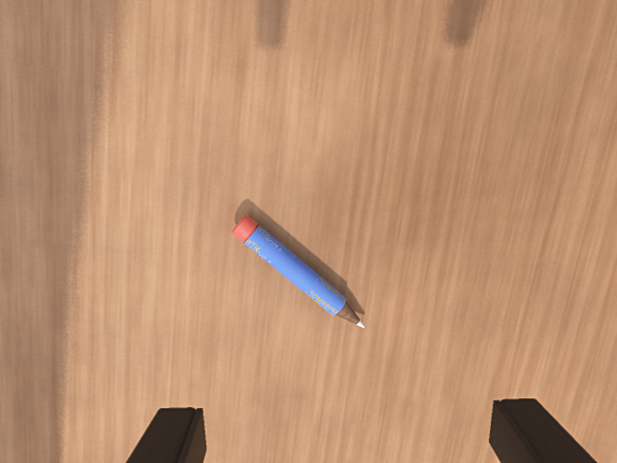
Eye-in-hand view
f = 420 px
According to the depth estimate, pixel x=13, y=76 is 20 cm from the camera.
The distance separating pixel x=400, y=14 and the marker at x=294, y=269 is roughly 13 cm.
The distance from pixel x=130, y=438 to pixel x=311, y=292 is 14 cm.
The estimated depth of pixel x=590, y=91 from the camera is 21 cm.
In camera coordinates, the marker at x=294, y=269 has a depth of 21 cm.
